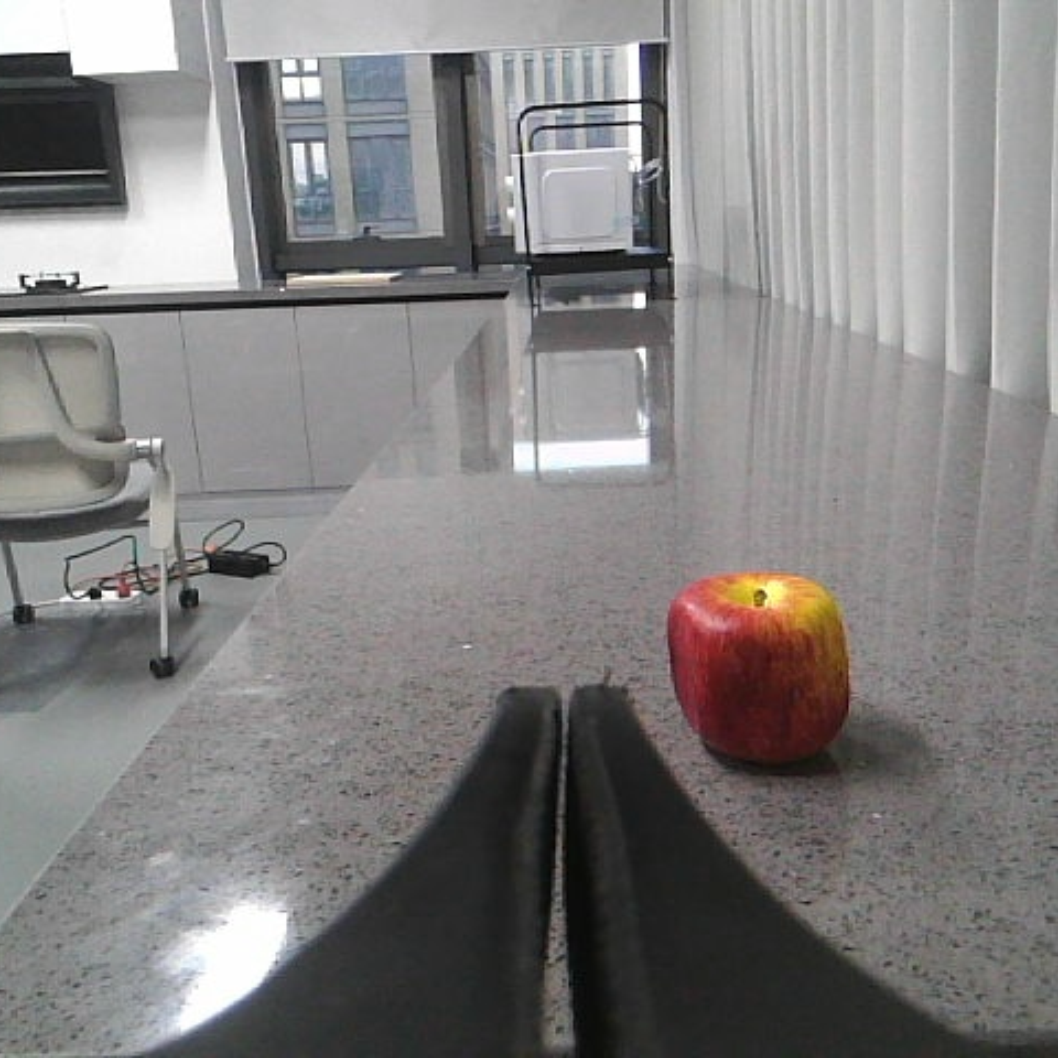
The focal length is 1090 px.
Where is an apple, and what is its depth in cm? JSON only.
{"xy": [757, 640], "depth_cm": 39.5}
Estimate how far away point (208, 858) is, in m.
0.375
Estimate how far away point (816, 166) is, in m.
1.907
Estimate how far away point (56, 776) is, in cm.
220.6
